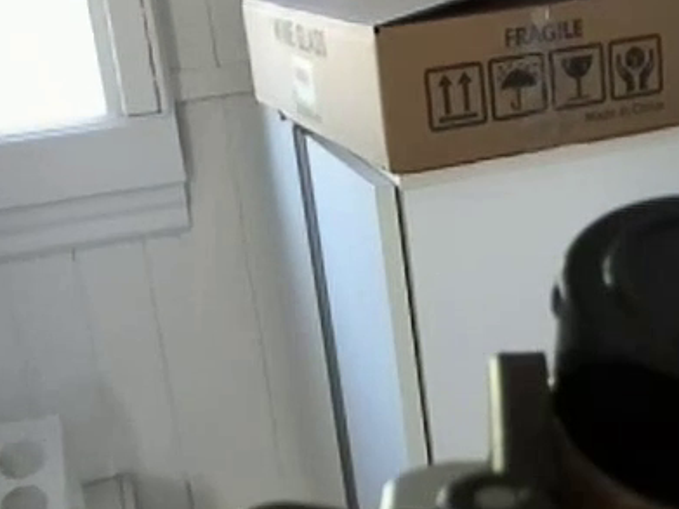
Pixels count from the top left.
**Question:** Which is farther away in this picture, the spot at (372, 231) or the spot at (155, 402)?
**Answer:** The spot at (155, 402), I'd say.

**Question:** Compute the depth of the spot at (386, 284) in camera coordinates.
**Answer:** It's about 1007 mm away.

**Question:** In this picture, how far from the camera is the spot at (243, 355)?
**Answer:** The depth is 1559 mm.

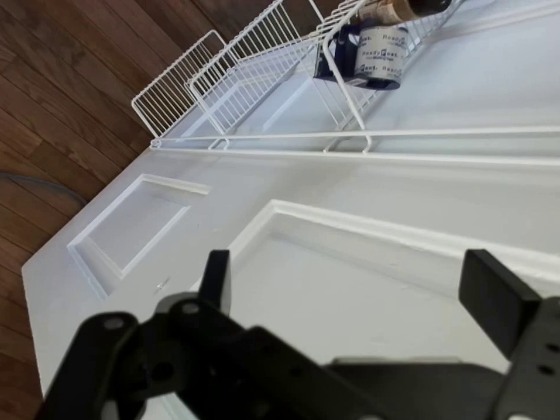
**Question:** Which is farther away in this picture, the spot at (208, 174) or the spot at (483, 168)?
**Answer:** The spot at (208, 174), I'd say.

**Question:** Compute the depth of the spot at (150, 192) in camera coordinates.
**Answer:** It's about 836 mm away.

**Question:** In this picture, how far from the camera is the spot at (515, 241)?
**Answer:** The depth is 284 mm.

